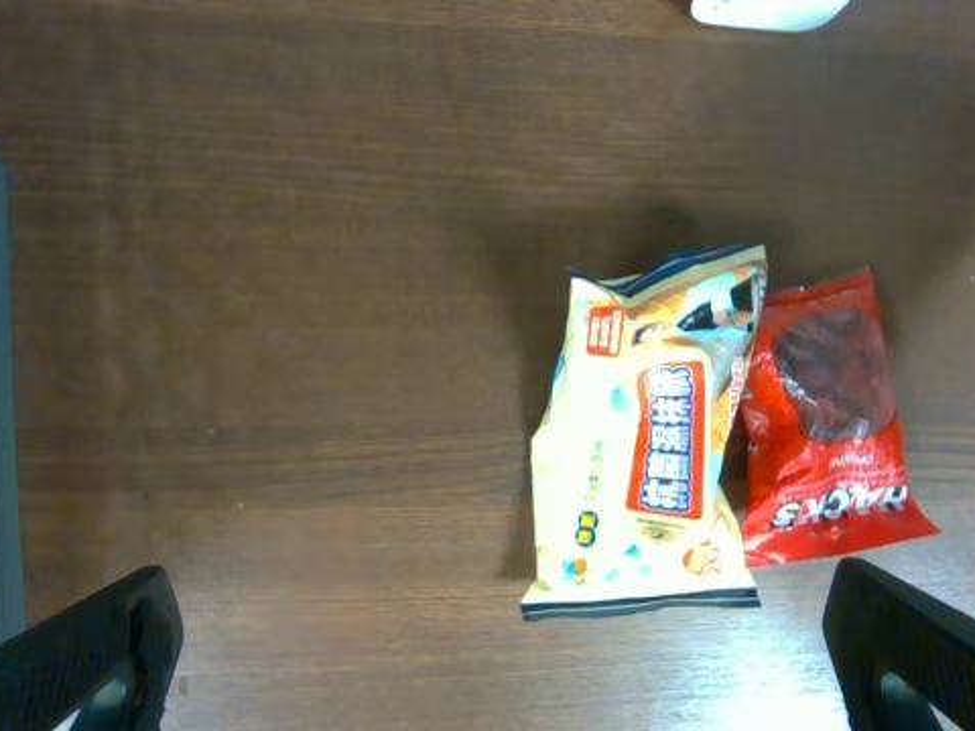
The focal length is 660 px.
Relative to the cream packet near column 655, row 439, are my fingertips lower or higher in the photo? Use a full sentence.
The fingertips are lower in the photo.
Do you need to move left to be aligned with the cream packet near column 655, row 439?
no
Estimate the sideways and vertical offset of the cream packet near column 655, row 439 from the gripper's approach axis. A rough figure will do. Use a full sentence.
The gripper should go 3 inches to the right and 5 inches down.
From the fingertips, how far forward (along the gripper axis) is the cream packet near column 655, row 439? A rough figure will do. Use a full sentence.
The axial distance from the jaws to the cream packet near column 655, row 439 is 9 inches.
